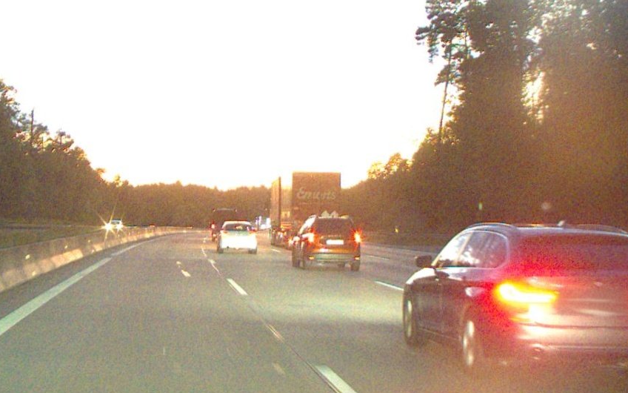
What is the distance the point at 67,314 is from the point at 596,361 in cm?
950

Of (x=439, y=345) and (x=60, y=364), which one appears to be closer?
(x=60, y=364)

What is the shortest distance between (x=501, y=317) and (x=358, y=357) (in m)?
2.12

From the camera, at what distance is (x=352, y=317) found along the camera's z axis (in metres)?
17.9

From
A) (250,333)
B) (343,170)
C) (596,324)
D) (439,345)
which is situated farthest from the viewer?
(343,170)

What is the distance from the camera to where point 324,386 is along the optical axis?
10.5 metres

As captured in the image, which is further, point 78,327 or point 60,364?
point 78,327

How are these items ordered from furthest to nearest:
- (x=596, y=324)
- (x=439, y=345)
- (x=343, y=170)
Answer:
(x=343, y=170)
(x=439, y=345)
(x=596, y=324)

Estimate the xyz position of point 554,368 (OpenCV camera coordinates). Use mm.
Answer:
(2019, 1386, 10371)

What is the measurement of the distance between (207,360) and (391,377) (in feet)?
6.60

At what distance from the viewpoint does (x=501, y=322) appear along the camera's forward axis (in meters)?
11.1

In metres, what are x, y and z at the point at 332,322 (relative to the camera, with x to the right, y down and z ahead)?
(0.25, 1.69, 16.99)

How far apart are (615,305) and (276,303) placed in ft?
35.4

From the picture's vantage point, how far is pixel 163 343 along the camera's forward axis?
1354cm

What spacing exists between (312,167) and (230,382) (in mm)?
50515

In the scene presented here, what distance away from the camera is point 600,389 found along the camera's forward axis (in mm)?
10793

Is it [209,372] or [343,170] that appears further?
[343,170]

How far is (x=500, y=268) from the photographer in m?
11.5

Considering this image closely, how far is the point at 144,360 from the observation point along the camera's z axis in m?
12.0

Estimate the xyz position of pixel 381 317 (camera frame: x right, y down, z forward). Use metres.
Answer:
(0.98, 1.71, 17.89)

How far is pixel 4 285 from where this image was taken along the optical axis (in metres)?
23.3

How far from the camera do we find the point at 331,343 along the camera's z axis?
14140mm

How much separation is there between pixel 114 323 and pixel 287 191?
4956 cm
